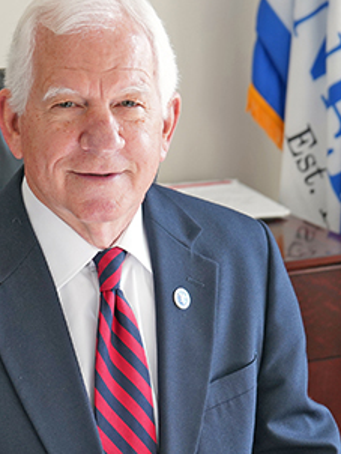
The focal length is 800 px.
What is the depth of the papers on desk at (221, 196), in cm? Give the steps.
Endpoints: (164, 185), (290, 213)
Physical span ≈ 33.5 cm
Apparent span = sqrt((290 - 164)^2 + (213 - 185)^2) = 129 px
Depth = focal length * physical span / apparent span = 800 * 33.5 / 129 = 207.8 cm
